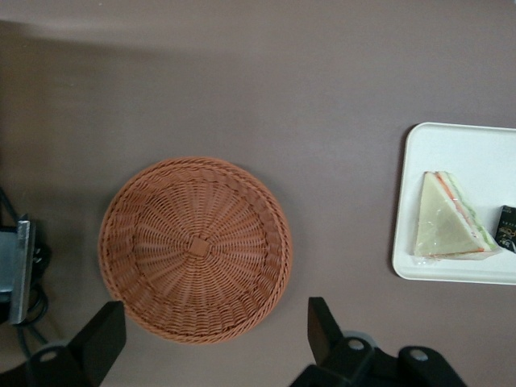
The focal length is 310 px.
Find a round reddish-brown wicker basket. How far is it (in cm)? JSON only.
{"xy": [196, 243], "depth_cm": 51.2}
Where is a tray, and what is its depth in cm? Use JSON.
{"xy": [477, 153], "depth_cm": 52.0}
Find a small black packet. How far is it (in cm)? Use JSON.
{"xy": [502, 234], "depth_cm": 52.6}
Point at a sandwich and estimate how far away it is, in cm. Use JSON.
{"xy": [452, 233], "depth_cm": 47.4}
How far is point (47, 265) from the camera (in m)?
0.514
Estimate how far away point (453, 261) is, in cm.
54.3
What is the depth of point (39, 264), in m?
0.495
